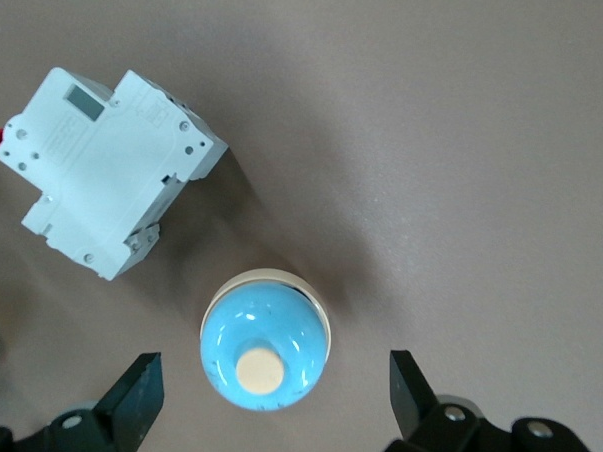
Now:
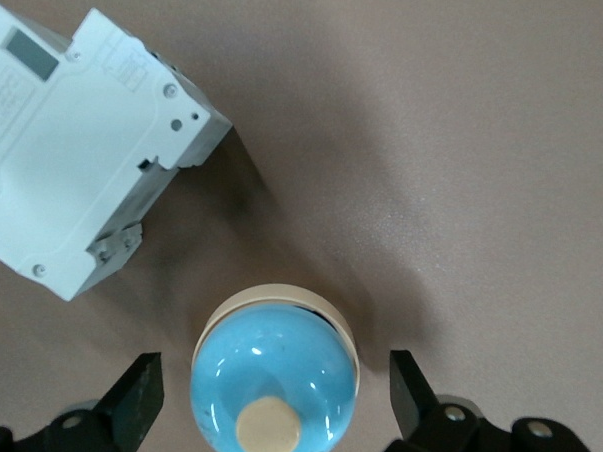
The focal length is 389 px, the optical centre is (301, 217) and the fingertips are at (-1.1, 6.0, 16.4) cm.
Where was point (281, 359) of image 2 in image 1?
[270, 322]
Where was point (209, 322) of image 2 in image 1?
[214, 298]
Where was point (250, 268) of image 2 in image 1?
[244, 256]
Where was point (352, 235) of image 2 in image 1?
[322, 229]
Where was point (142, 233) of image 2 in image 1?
[159, 231]
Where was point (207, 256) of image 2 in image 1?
[210, 247]
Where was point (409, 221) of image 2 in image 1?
[366, 217]
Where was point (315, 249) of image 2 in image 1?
[294, 240]
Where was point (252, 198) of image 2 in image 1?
[244, 202]
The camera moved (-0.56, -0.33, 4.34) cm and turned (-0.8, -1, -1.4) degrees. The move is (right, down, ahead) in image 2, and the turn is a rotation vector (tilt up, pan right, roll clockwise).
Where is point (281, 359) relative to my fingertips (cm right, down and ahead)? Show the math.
In image 1: (270, 322)
Lens distortion: small
Corrected for the turn = (270, 322) rotated by (0.8, 1, 1.4) degrees = (274, 315)
Parallax in y = 315 − 359 = -44 px
Pixels from centre = 315 − 217 = 98 px
Depth = (focal length × move down − pixels from centre × move ahead) / parallax = (389 × (-0.33) − 98 × 4.34) / (-44) = (-128.37 − 425.32) / (-44) = -553.69 / (-44) = 12.6 cm
Right of the camera = (x − centre x) × depth / focal length = (281 − 301) × 12.6 / 389 = -0.6 cm
Down from the camera = (y − centre y) × depth / focal length = (359 − 217) × 12.6 / 389 = 4.6 cm
Offset = (right, down, depth) − fingertips = (-0.6, 4.6, 12.6) − (-1.1, 6.0, 16.4) = (0.5, -1.4, -3.8) cm
Between the fingers? maybe
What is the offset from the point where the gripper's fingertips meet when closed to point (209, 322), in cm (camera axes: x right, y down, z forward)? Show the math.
In image 1: (214, 298)
Lens distortion: small
Corrected for the turn = (214, 298) rotated by (0.8, 1, 1.4) degrees = (219, 290)
Parallax in y = 290 − 322 = -32 px
Pixels from centre = 290 − 217 = 73 px
Depth = (focal length × move down − pixels from centre × move ahead) / parallax = (389 × (-0.33) − 73 × 4.34) / (-32) = (-128.37 − 316.82) / (-32) = -445.19 / (-32) = 13.9 cm
Right of the camera = (x − centre x) × depth / focal length = (209 − 301) × 13.9 / 389 = -3.3 cm
Down from the camera = (y − centre y) × depth / focal length = (322 − 217) × 13.9 / 389 = 3.8 cm
Offset = (right, down, depth) − fingertips = (-3.3, 3.8, 13.9) − (-1.1, 6.0, 16.4) = (-2.2, -2.2, -2.5) cm
Between the fingers? no
